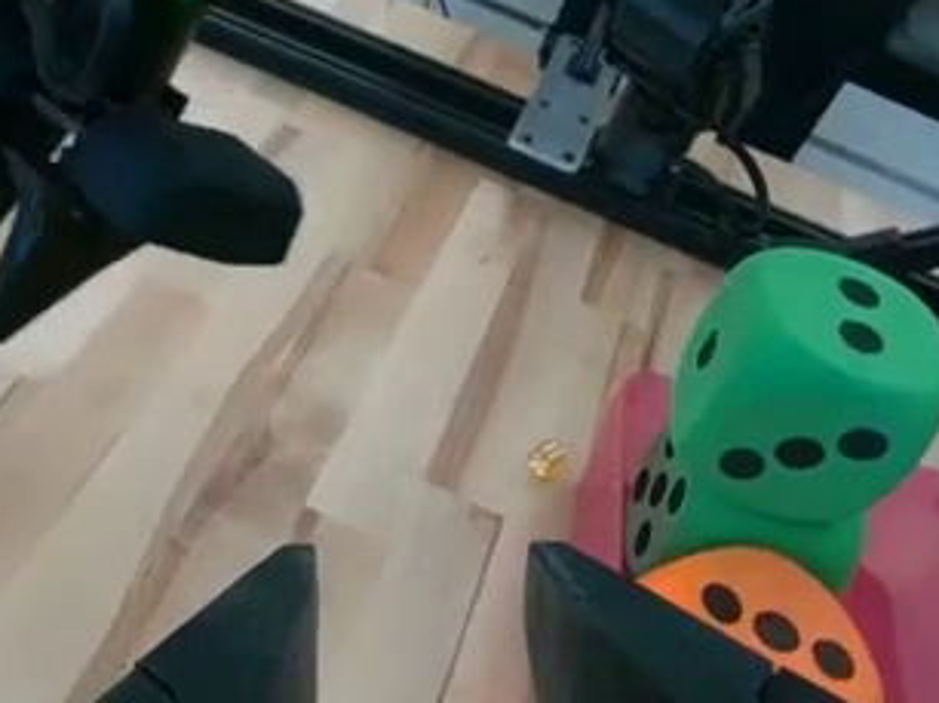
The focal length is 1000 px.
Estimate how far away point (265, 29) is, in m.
0.697
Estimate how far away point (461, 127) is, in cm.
67.1
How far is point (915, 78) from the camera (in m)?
0.859
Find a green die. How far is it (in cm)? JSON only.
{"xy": [811, 379], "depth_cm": 34.1}
